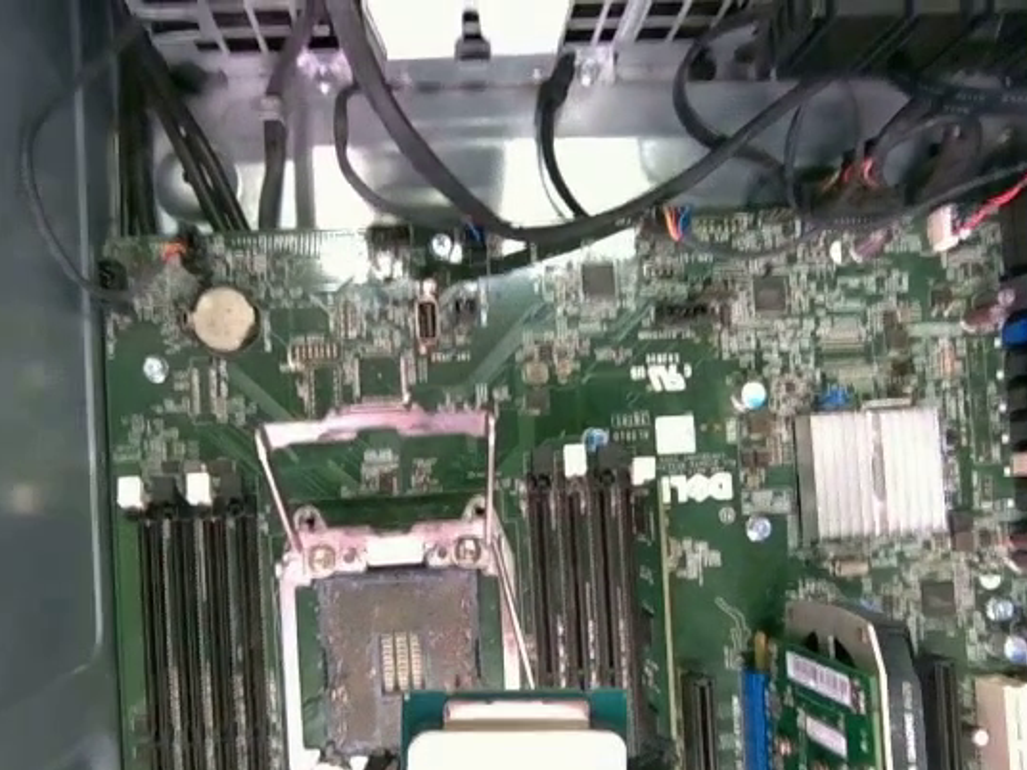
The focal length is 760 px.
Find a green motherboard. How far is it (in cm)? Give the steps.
Location: (640, 378)
Edge pixels: (115, 554), (1002, 547)
Size in the image = √((1002 − 115)² + (554 − 547)²) = 887 px
Physical size ≈ 29.6 cm
Distance from the camera = focal length × physical size ÷ size in the image = 760 × 29.6 ÷ 887 = 25.4 cm
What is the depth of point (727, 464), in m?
0.25
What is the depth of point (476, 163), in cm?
26.6
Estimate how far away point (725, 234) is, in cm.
25.6
